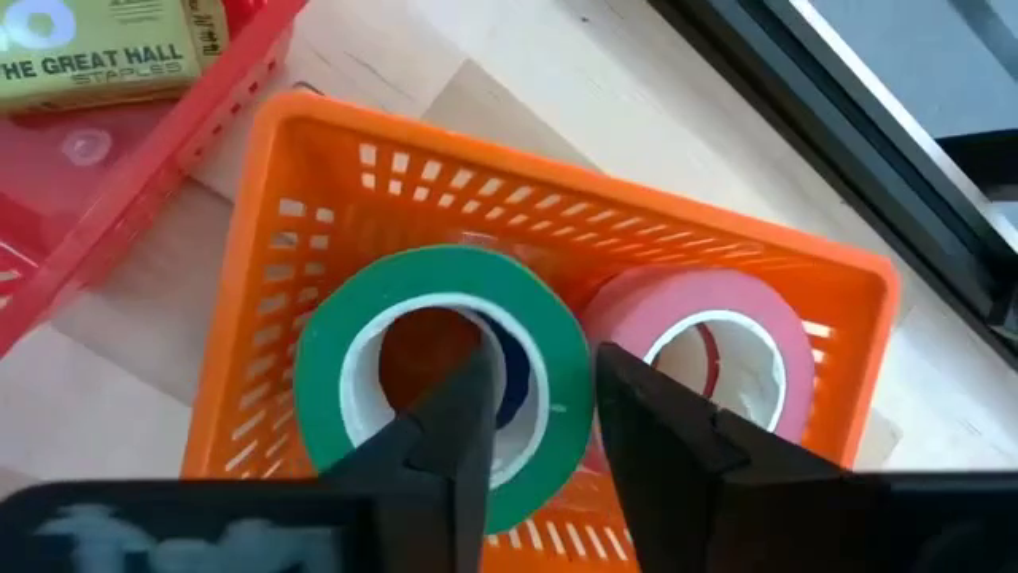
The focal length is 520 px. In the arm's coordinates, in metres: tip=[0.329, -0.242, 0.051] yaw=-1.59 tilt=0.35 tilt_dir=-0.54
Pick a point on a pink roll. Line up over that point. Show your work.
Pink roll: pixel (724, 333)
Spot straight below the gripper: (557, 375)
Offset right in the image: about 0.050 m
Offset up in the image: about 0.006 m
Image right, in the arm's axes = (cos(yaw), sin(yaw)) = (cos(-1.59), sin(-1.59)) = (-0.019, -1.000)
Image up, in the arm's axes = (-sin(yaw), cos(yaw)) = (1.000, -0.019)
Move = offset right * image right + offset up * image up = 0.050 * (-0.019, -1.000) + 0.006 * (1.000, -0.019) = (0.005, -0.050) m
Goal = tip + move = (0.329, -0.242) + (0.005, -0.050) = (0.334, -0.292) m
Length of the move = sqrt(0.005^2 + (-0.050)^2) = 0.050 m
Lined up to begin with (within 0.02 m)? 0.050 >= 0.02, so no
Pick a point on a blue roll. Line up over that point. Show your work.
Blue roll: pixel (512, 379)
Spot straight below the gripper: (557, 375)
Offset right in the image: about -0.008 m
Offset up in the image: about -0.002 m
Image right, in the arm's axes = (cos(yaw), sin(yaw)) = (cos(-1.59), sin(-1.59)) = (-0.019, -1.000)
Image up, in the arm's axes = (-sin(yaw), cos(yaw)) = (1.000, -0.019)
Move = offset right * image right + offset up * image up = -0.008 * (-0.019, -1.000) + (-0.002) * (1.000, -0.019) = (-0.002, 0.008) m
Goal = tip + move = (0.329, -0.242) + (-0.002, 0.008) = (0.327, -0.234) m
Length of the move = sqrt((-0.002)^2 + 0.008^2) = 0.008 m
Lined up to begin with (within 0.02 m)? 0.008 < 0.02, so yes
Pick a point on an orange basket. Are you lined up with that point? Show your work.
Orange basket: pixel (525, 175)
Spot straight below the gripper: (557, 375)
Offset right in the image: about -0.007 m
Offset up in the image: about 0.042 m
Image right, in the arm's axes = (cos(yaw), sin(yaw)) = (cos(-1.59), sin(-1.59)) = (-0.019, -1.000)
Image up, in the arm's axes = (-sin(yaw), cos(yaw)) = (1.000, -0.019)
Move = offset right * image right + offset up * image up = -0.007 * (-0.019, -1.000) + 0.042 * (1.000, -0.019) = (0.042, 0.006) m
Goal = tip + move = (0.329, -0.242) + (0.042, 0.006) = (0.371, -0.236) m
Length of the move = sqrt(0.042^2 + 0.006^2) = 0.042 m
Lined up (within 0.02 m)? 0.042 >= 0.02, so no
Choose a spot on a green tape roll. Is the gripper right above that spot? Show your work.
Green tape roll: pixel (344, 366)
Spot straight below the gripper: (557, 375)
Offset right in the image: about -0.043 m
Offset up in the image: about 0.003 m
Image right, in the arm's axes = (cos(yaw), sin(yaw)) = (cos(-1.59), sin(-1.59)) = (-0.019, -1.000)
Image up, in the arm's axes = (-sin(yaw), cos(yaw)) = (1.000, -0.019)
Move = offset right * image right + offset up * image up = -0.043 * (-0.019, -1.000) + 0.003 * (1.000, -0.019) = (0.004, 0.043) m
Goal = tip + move = (0.329, -0.242) + (0.004, 0.043) = (0.333, -0.199) m
Length of the move = sqrt(0.004^2 + 0.043^2) = 0.043 m
Lined up (within 0.02 m)? 0.043 >= 0.02, so no
